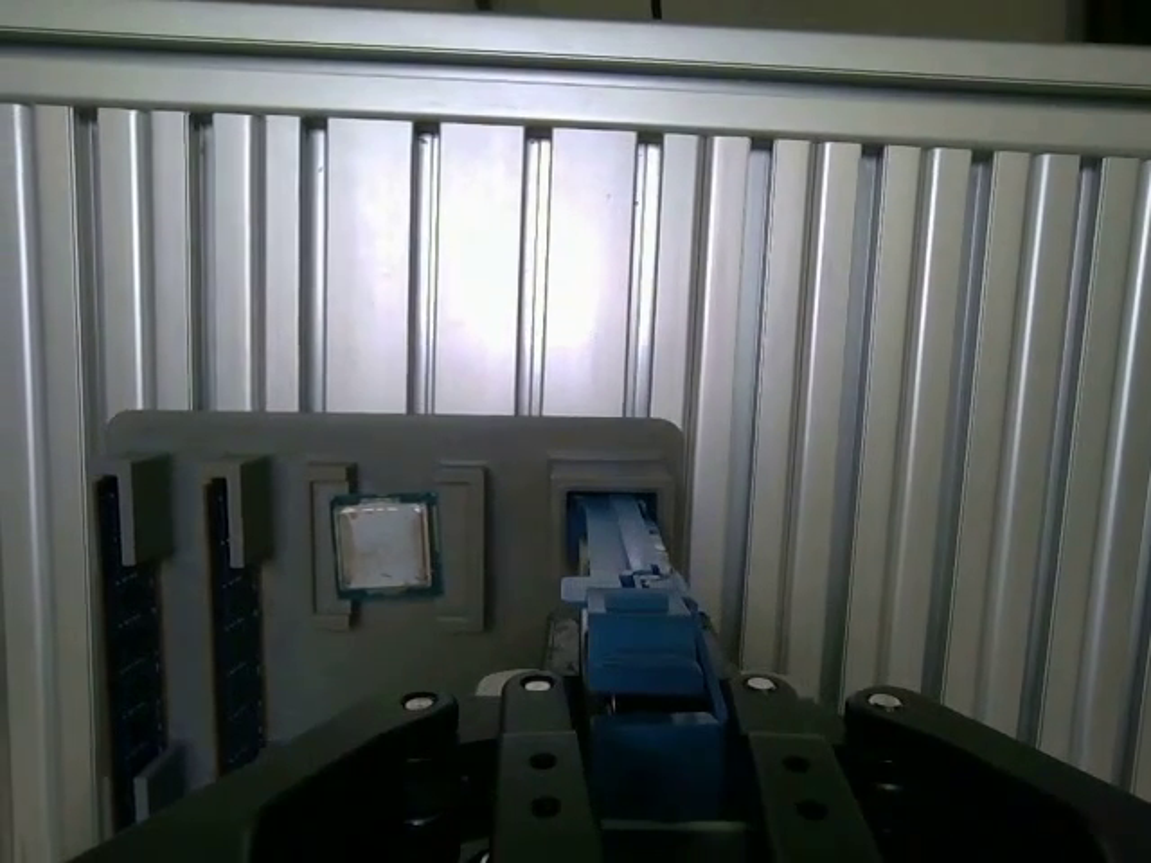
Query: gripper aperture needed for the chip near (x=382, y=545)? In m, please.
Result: Looks like 0.036 m.
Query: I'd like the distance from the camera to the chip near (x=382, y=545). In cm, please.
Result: 24.5 cm from the camera.
